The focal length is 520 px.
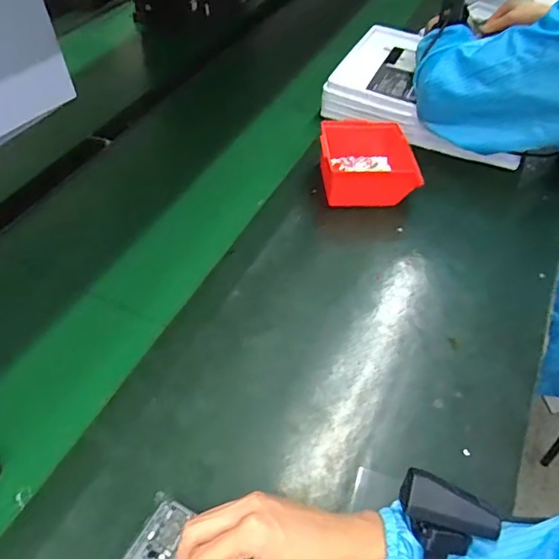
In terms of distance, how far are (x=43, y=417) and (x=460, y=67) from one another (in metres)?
0.699

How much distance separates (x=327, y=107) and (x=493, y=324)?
48.6 cm

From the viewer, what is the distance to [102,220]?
771 mm

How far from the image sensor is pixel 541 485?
4.001ft

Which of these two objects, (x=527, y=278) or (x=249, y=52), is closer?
(x=527, y=278)

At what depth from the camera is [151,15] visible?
1.189 m

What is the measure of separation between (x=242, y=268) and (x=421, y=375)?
25.0 centimetres

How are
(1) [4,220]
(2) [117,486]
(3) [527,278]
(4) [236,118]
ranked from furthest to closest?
(4) [236,118]
(1) [4,220]
(3) [527,278]
(2) [117,486]

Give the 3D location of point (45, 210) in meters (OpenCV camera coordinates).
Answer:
(-0.345, -0.103, 0.764)

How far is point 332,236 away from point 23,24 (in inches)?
19.37

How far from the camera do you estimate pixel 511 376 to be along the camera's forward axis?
1.855ft

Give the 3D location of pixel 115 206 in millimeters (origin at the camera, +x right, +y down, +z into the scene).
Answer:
(-252, -112, 796)

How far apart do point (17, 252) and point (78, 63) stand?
0.718m

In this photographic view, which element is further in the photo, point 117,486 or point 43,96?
point 43,96

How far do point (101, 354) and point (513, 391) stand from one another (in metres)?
0.452

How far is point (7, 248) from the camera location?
0.702 meters

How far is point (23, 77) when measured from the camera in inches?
27.53

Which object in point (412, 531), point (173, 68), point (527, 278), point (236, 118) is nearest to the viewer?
point (412, 531)

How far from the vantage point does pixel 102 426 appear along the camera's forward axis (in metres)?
0.504

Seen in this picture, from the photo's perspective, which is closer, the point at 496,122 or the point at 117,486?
the point at 117,486

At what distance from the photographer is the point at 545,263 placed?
2.257ft

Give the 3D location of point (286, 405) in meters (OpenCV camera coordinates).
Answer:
(0.007, 0.131, 0.540)

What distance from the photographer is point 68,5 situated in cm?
125.8
